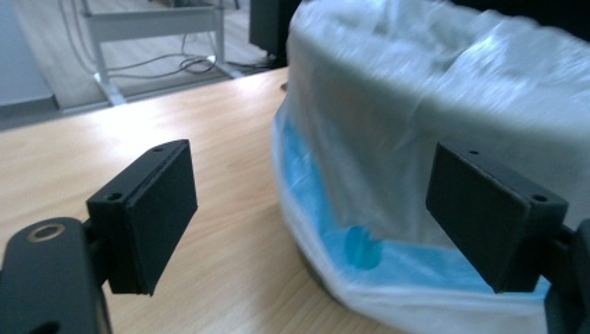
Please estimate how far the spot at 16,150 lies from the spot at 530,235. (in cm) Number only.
47.1

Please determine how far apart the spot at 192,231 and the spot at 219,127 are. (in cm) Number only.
18.9

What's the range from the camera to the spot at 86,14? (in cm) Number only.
144.1

